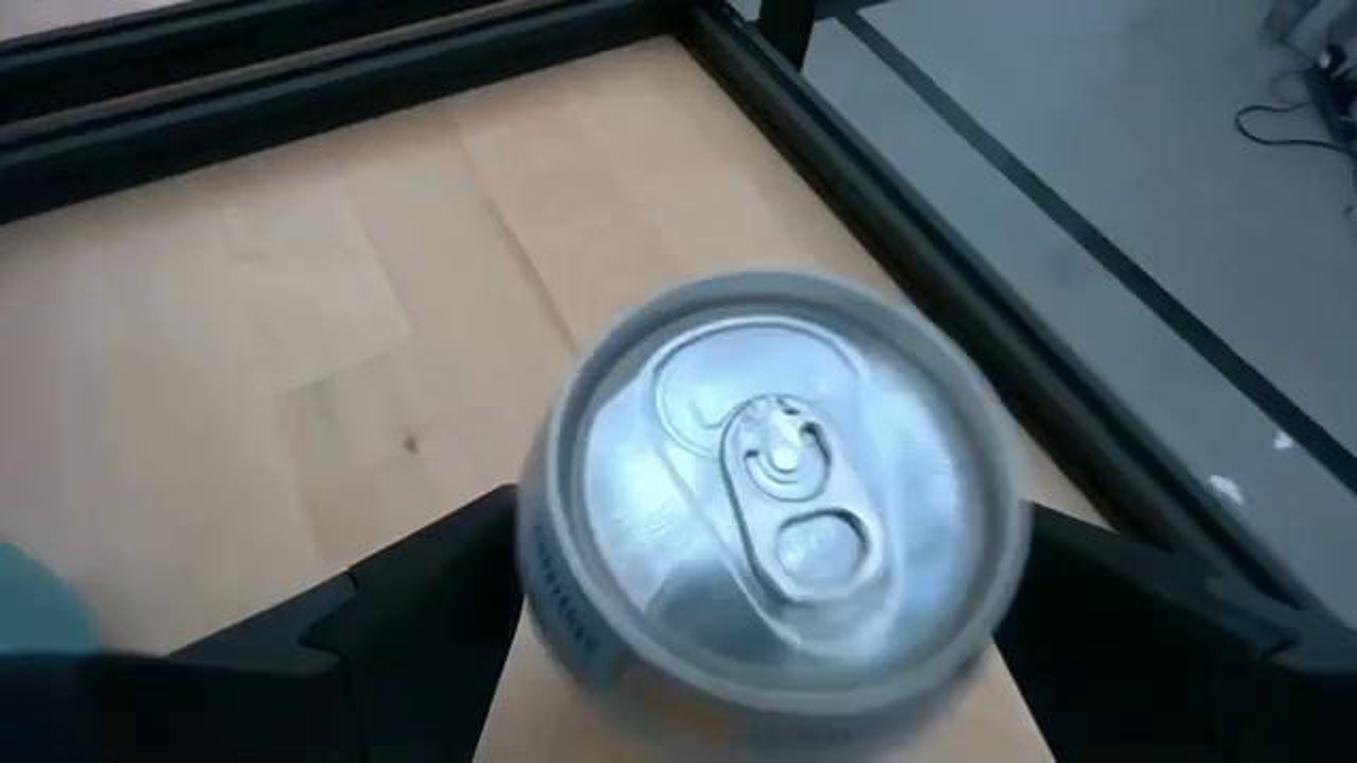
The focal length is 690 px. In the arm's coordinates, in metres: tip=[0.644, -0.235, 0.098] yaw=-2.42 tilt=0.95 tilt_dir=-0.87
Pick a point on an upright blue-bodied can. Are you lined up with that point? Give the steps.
Upright blue-bodied can: at (774, 505)
Where the gripper would land, going straight down: (748, 501)
Gap right in the picture ≈ -0.001 m
Gap up in the picture ≈ -0.013 m
Picture right, in the arm's axes = (cos(yaw), sin(yaw)) = (cos(-2.42), sin(-2.42)) = (-0.751, -0.661)
Picture up, in the arm's axes = (-sin(yaw), cos(yaw)) = (0.661, -0.751)
Move = gap right · picture right + gap up · picture up = -0.001 · (-0.751, -0.661) + (-0.013) · (0.661, -0.751) = (-0.008, 0.010) m
New position = tip + move = (0.644, -0.235) + (-0.008, 0.010) = (0.636, -0.225) m
Length of the move = √((-0.008)² + 0.010²) = 0.013 m
Lined up (within 0.02 m)? 0.013 < 0.02, so yes
